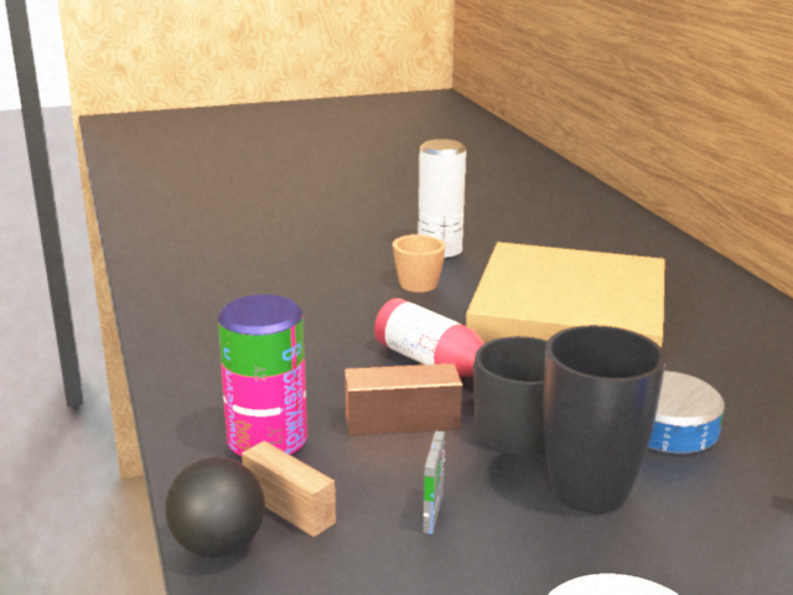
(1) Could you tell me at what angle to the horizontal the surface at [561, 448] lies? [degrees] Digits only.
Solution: 84
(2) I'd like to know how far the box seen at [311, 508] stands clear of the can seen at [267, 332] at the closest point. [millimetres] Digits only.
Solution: 24
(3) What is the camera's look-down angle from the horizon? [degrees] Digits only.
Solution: 25
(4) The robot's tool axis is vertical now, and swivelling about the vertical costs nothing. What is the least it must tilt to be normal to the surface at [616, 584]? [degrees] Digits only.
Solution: 80
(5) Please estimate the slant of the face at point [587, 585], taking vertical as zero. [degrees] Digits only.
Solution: 10
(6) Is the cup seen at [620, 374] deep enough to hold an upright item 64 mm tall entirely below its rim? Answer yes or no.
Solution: yes
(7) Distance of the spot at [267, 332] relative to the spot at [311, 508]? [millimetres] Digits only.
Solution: 136
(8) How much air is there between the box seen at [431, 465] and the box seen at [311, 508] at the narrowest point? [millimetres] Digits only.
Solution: 65
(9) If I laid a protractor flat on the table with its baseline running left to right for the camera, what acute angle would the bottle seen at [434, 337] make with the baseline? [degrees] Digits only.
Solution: 44
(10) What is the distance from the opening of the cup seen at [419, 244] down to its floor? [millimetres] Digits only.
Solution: 46
